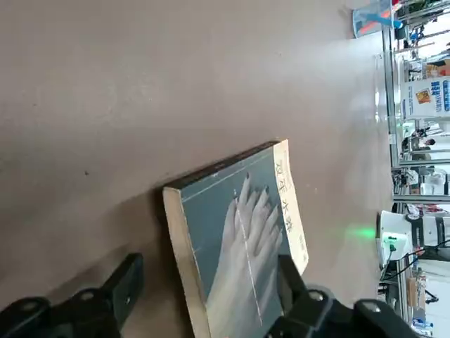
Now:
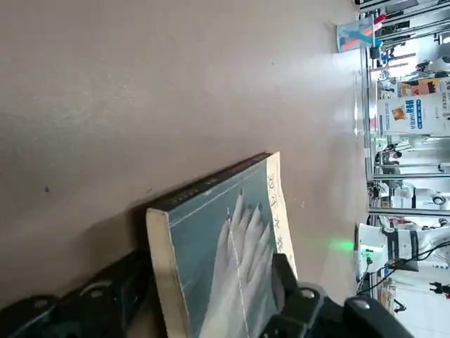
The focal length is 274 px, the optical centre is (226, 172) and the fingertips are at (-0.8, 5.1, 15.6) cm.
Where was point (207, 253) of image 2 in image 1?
[216, 226]
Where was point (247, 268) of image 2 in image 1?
[255, 243]
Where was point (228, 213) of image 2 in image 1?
[235, 194]
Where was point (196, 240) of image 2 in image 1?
[205, 214]
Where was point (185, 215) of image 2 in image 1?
[195, 192]
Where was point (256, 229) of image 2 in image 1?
[264, 210]
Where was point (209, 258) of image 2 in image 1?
[217, 231]
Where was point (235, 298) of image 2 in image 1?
[243, 268]
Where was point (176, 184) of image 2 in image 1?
[190, 169]
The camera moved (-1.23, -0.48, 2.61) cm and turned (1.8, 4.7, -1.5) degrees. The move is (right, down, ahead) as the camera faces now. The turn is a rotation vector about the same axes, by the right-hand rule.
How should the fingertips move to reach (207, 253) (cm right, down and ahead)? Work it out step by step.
Match in image 1: (216, 226)
Lens distortion: small
Corrected for the turn = (216, 226) rotated by (-1.8, -4.7, 1.5) degrees = (192, 235)
Parallax in y = 235 - 253 = -18 px
Pixels from centre = 235 - 172 = 63 px
Depth = (focal length * move down - pixels from centre * move ahead) / parallax = (274 * (-0.48) - 63 * 2.61) / (-18) = (-131.52 - 164.43) / (-18) = -295.95 / (-18) = 16.4 cm
Right of the camera = (x - centre x) * depth / focal length = (207 - 226) * 16.4 / 274 = -1.1 cm
Down from the camera = (y - centre y) * depth / focal length = (253 - 172) * 16.4 / 274 = 4.8 cm
Offset = (right, down, depth) - fingertips = (-1.1, 4.8, 16.4) - (-0.8, 5.1, 15.6) = (-0.3, -0.3, 0.8) cm
Is that point where the fingertips would close? maybe
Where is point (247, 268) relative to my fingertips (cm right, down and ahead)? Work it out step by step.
Match in image 1: (255, 243)
Lens distortion: small
Corrected for the turn = (255, 243) rotated by (-1.8, -4.7, 1.5) degrees = (231, 252)
Parallax in x = 231 - 247 = -16 px
Pixels from centre = 231 - 226 = 5 px
Depth = (focal length * move right - pixels from centre * move ahead) / parallax = (274 * (-1.23) - 5 * 2.61) / (-16) = (-337.02 - 13.05) / (-16) = -350.07 / (-16) = 21.9 cm
Right of the camera = (x - centre x) * depth / focal length = (247 - 226) * 21.9 / 274 = 1.7 cm
Down from the camera = (y - centre y) * depth / focal length = (268 - 172) * 21.9 / 274 = 7.7 cm
Offset = (right, down, depth) - fingertips = (1.7, 7.7, 21.9) - (-0.8, 5.1, 15.6) = (2.5, 2.6, 6.3) cm
Is that point where the fingertips would close? no
